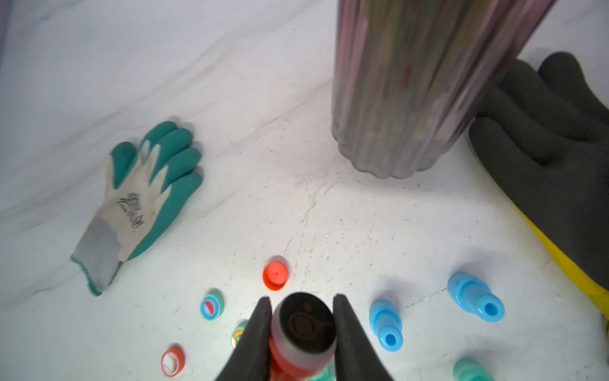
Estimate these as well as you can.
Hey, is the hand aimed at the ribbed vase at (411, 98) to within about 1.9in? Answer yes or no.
no
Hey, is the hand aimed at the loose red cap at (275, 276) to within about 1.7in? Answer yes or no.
no
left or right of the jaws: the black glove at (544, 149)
Right for the black glove at (544, 149).
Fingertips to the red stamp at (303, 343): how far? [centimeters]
My estimate: 2.4cm.
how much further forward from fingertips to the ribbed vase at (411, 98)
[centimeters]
Something like 3.5cm.
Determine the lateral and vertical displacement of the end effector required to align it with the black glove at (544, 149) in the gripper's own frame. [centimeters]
You'd move 18.2cm to the right and 3.9cm up.
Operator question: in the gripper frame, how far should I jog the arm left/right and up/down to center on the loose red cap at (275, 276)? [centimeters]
Go 2.8cm to the left and 9.1cm down.
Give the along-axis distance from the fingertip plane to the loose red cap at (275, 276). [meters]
The loose red cap at (275, 276) is 0.098m ahead.
